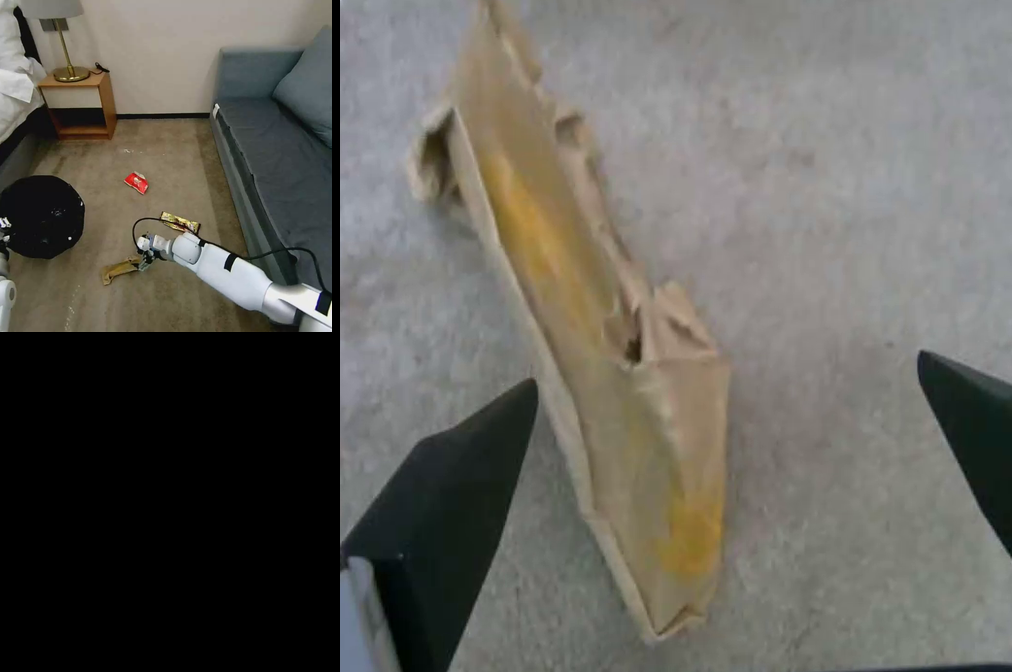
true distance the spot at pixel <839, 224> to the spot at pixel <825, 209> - 0.9 centimeters.
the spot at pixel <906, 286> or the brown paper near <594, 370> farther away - The spot at pixel <906, 286>.
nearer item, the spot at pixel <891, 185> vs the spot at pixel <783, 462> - The spot at pixel <783, 462>.
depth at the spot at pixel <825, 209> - 24.4 centimeters.
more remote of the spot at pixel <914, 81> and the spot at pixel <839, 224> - The spot at pixel <914, 81>.
